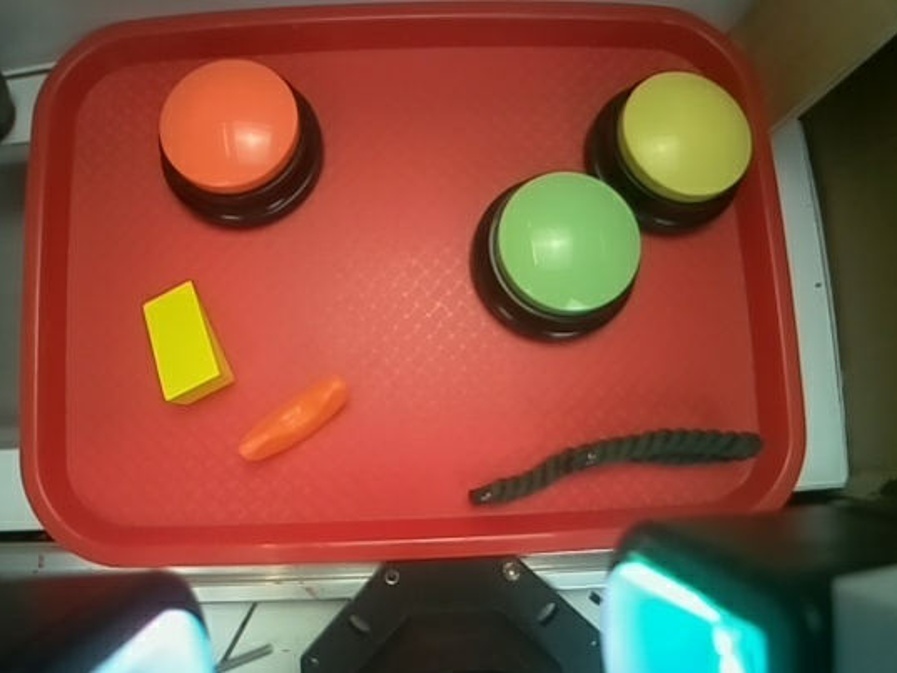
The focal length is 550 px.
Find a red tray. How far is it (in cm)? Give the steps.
Location: (408, 184)
Opposite edges: (25, 296), (788, 266)
Size in the image = √((788 - 25)² + (296 - 266)²) = 764 px
Real size ≈ 40.9 cm
Depth = focal length × real size / size in the image = 550 × 40.9 / 764 = 29.4 cm
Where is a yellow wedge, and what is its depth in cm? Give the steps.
Location: (184, 341)
Opposite edges: (159, 296), (203, 397)
Size in the image = √((203 - 159)² + (397 - 296)²) = 110 px
Real size ≈ 6.0 cm
Depth = focal length × real size / size in the image = 550 × 6.0 / 110 = 30.0 cm
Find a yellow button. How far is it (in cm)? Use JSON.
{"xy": [684, 139], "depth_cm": 27.2}
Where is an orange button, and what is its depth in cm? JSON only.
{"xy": [233, 132], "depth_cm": 26.7}
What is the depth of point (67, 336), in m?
0.291
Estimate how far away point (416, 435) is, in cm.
29.1
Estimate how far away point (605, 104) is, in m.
0.307
